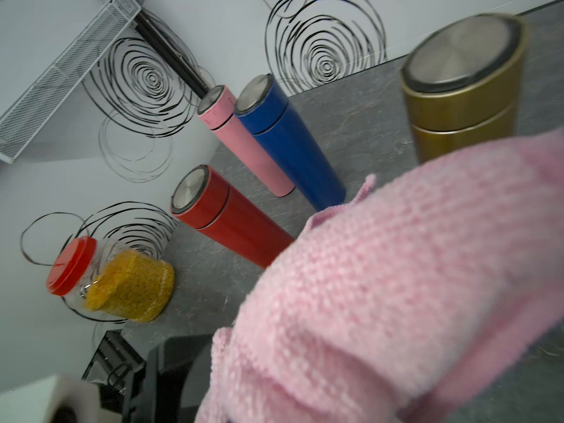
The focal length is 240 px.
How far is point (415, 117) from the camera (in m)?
0.163
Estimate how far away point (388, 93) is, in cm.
47.5
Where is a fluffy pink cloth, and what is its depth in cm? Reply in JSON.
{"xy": [410, 295], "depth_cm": 4.5}
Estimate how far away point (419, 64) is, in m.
0.152
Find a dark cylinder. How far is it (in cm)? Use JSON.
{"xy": [267, 113], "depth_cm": 27.1}
